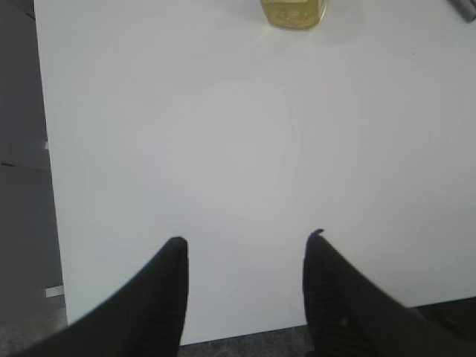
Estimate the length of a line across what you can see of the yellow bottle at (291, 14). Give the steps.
Real span: about 5.6 cm
Endpoints: (266, 14), (323, 14)
Span in pixels = 323 - 266 = 57 px
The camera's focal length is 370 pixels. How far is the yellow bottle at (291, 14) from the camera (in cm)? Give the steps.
Depth = focal length * real span / span in pixels = 370 * 5.6 / 57 = 36.4 cm
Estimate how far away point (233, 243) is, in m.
0.365
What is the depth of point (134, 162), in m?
0.403
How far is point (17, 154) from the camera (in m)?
0.963
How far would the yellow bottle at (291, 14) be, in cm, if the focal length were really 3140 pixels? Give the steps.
Depth = focal length * real span / span in pixels = 3140 * 5.6 / 57 = 308.5 cm
